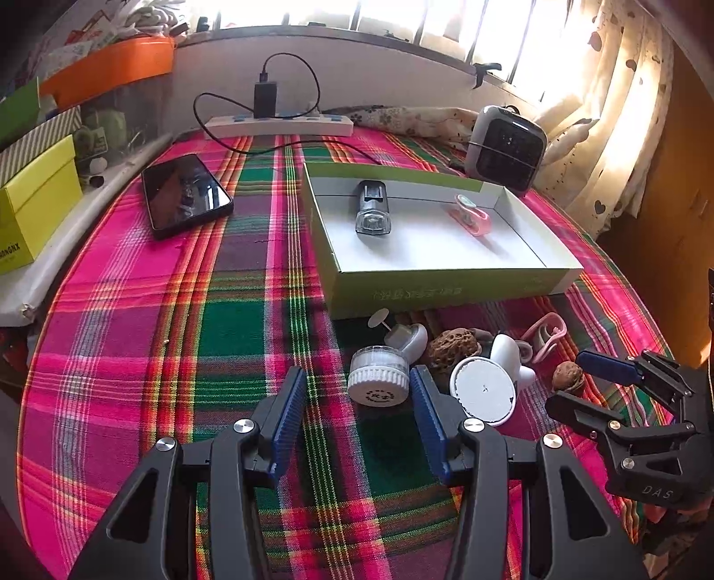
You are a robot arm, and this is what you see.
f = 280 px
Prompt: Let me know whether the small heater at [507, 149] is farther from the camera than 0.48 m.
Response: No.

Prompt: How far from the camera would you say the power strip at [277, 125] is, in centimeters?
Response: It's about 37.0 cm away.

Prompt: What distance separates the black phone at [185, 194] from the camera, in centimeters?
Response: Approximately 20.4 cm.

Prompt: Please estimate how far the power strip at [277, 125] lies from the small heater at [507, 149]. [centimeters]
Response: Close to 36.3 cm.

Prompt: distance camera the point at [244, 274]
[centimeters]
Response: Around 16.8 cm.

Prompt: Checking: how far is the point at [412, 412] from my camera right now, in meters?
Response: About 0.127 m from the camera.

